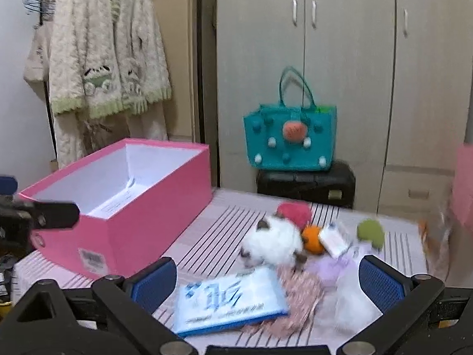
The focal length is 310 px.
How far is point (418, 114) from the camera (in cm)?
108.8
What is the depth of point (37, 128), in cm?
126.0
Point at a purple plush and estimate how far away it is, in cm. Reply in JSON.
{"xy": [332, 268], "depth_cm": 36.1}
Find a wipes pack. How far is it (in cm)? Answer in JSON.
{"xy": [229, 301], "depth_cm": 30.8}
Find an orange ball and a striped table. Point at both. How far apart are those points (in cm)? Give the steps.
Orange ball: at (311, 238), depth ≈ 40.8 cm
Striped table: at (205, 235), depth ≈ 47.6 cm
Difference in the image plane ≈ 15.7 cm
Depth difference = 47.6 - 40.8 = 6.8 cm
Straight-line distance = √(difference in the image plane² + depth difference²) = √(15.7² + 6.8²) = 17.1 cm
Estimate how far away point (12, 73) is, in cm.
102.6
